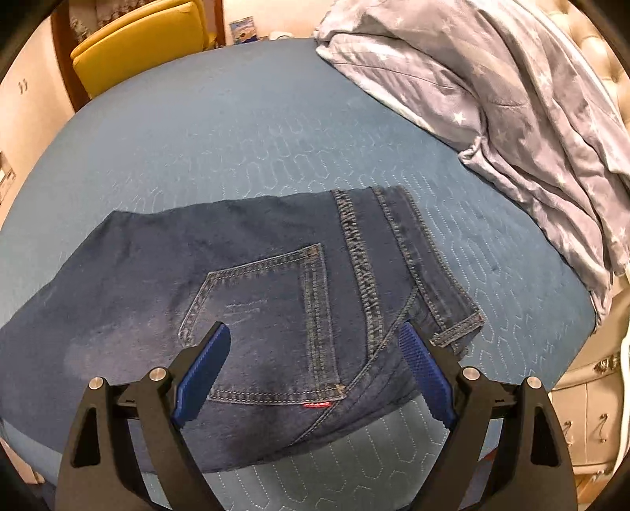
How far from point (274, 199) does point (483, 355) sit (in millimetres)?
287

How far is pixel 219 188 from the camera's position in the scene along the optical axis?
30.1cm

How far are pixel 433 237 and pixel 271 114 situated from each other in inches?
14.57

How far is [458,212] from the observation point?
0.998 feet

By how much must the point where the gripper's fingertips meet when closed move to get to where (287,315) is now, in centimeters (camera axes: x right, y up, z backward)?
(-2.6, -1.1, -7.5)

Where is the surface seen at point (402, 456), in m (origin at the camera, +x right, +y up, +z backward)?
(0.079, -0.181, -0.159)

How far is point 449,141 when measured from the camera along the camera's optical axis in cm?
38.3

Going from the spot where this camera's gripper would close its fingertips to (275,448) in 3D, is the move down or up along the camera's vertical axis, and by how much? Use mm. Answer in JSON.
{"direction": "down", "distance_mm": 111}

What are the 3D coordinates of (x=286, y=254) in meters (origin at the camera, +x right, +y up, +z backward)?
(-0.029, 0.005, -0.228)

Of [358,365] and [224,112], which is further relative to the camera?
[224,112]

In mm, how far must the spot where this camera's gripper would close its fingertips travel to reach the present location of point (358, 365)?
76

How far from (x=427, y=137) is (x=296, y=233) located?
0.365 metres

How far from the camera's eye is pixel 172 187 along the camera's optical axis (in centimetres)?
30.1

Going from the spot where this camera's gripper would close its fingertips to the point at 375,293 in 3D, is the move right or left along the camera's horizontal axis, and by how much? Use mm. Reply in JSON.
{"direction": "right", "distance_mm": 49}

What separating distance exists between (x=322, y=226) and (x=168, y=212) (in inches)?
7.19

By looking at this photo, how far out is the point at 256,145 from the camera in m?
0.352

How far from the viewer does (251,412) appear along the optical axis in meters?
0.161

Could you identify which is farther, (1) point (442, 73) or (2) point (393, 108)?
(2) point (393, 108)

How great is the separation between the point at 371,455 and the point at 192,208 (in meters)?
0.314

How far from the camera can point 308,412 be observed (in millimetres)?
160

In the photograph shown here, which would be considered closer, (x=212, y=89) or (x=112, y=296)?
(x=112, y=296)

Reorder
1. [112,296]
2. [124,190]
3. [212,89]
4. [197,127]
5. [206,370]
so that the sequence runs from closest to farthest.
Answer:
[206,370] < [112,296] < [124,190] < [197,127] < [212,89]

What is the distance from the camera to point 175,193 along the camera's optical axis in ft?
0.970

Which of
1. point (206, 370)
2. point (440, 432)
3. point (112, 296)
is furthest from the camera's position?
point (112, 296)

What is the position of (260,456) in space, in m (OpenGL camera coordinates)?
(-0.046, -0.159, -0.146)

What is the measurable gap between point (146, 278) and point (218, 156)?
223mm

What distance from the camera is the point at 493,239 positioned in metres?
0.285
